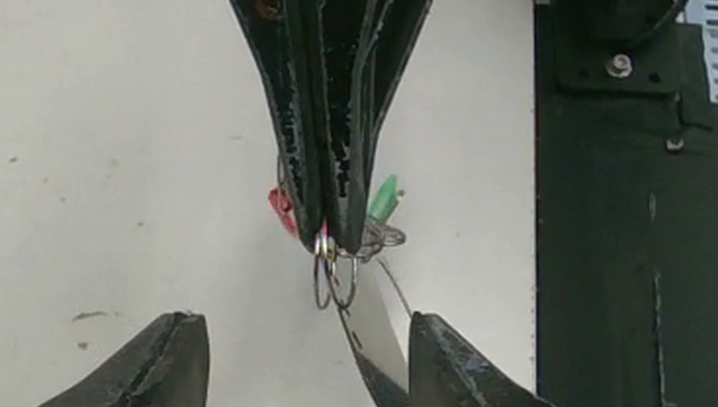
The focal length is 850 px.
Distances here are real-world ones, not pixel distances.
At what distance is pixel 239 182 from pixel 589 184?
194mm

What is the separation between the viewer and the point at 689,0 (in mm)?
526

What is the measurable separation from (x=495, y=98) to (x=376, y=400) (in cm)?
18.9

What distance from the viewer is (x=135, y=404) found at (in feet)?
0.32

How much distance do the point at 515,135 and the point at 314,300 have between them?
0.15 metres

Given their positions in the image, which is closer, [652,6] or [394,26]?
[394,26]

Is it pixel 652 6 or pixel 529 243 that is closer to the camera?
pixel 529 243

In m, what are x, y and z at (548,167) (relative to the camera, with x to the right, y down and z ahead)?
(0.105, -0.020, 0.482)

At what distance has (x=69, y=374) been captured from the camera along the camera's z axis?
430mm

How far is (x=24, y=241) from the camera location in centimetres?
46.1

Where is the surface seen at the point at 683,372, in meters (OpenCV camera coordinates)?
(0.163, 0.086, 0.436)

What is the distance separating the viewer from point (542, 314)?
17.61 inches

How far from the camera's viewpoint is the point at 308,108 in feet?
0.56

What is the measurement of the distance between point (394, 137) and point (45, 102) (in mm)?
208

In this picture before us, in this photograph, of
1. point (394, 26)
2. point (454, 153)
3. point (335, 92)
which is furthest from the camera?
point (454, 153)

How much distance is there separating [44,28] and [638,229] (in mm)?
371

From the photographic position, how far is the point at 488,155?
482 mm

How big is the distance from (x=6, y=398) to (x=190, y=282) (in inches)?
4.37

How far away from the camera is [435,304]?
44.7 cm

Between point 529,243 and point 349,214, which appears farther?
point 529,243

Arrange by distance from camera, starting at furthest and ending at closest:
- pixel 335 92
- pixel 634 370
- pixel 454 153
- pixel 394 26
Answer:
pixel 454 153 → pixel 634 370 → pixel 394 26 → pixel 335 92

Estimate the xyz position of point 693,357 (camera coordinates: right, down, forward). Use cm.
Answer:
(16.9, 7.8, 43.9)

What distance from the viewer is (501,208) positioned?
0.47 metres
